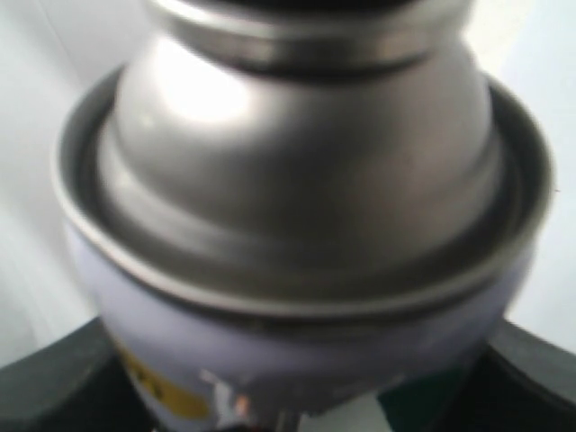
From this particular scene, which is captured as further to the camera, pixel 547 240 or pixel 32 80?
pixel 32 80

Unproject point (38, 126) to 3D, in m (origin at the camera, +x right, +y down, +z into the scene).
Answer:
(-0.351, -0.098, 0.633)

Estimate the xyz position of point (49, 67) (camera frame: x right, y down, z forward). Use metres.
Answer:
(-0.320, -0.173, 0.604)

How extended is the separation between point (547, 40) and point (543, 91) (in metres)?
0.020

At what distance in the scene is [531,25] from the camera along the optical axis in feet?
0.621

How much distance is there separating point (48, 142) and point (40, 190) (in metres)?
0.079

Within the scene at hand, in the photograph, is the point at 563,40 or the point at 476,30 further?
the point at 476,30

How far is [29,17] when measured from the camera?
22.49 inches

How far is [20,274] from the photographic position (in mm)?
737

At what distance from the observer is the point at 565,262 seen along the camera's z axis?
175mm

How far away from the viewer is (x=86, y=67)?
62.0 cm

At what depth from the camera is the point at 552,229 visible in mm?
180

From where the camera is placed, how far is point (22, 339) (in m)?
0.807

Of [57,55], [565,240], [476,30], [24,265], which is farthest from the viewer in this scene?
[24,265]

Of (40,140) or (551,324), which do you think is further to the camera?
(40,140)

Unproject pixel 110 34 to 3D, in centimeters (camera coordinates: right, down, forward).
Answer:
(-24.1, -22.1, 61.3)

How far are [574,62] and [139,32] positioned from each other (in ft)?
1.902

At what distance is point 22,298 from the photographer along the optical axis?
764 millimetres

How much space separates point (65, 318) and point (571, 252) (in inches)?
33.10

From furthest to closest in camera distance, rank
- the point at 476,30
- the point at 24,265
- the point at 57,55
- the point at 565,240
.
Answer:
1. the point at 24,265
2. the point at 57,55
3. the point at 476,30
4. the point at 565,240

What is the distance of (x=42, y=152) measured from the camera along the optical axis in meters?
0.652

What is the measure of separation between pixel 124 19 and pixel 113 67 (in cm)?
6.8

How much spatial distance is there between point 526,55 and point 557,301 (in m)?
0.103
